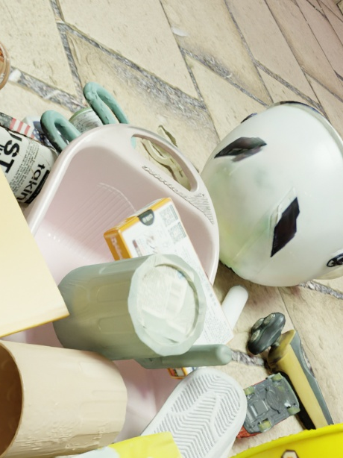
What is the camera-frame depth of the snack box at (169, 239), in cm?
63.0
